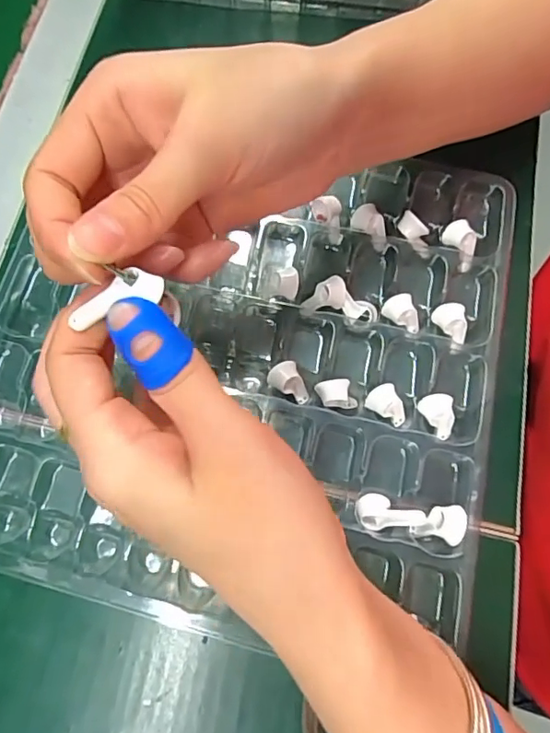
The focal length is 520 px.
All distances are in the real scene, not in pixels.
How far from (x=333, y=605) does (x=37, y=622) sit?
0.572 feet

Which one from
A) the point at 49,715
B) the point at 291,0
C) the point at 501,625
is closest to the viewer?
the point at 49,715

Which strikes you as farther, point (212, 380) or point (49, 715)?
point (49, 715)

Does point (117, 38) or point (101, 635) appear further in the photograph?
point (117, 38)

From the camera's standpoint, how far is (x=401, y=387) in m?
0.268

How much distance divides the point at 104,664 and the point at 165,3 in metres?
0.413

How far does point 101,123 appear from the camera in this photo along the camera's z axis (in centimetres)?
15.0

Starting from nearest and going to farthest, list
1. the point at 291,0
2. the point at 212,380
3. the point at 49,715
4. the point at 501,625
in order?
the point at 212,380 → the point at 49,715 → the point at 501,625 → the point at 291,0

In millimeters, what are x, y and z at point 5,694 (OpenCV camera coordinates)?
(-125, 149, 236)

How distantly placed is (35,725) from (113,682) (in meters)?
0.038

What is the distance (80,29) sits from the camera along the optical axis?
34.7 cm

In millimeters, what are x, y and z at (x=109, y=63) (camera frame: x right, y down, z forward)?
(-53, -97, 153)

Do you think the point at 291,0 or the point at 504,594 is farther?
the point at 291,0

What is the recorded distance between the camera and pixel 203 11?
1.150 ft

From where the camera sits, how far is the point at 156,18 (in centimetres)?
35.7

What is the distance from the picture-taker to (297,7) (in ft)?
1.135

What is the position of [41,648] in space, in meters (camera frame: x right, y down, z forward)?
(-0.111, 0.132, 0.243)

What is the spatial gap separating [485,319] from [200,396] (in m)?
0.192

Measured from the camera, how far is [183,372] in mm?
146

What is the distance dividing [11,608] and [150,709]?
0.081 metres

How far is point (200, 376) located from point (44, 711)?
19.5 cm

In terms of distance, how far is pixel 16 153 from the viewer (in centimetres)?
31.0

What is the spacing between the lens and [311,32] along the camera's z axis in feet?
1.185
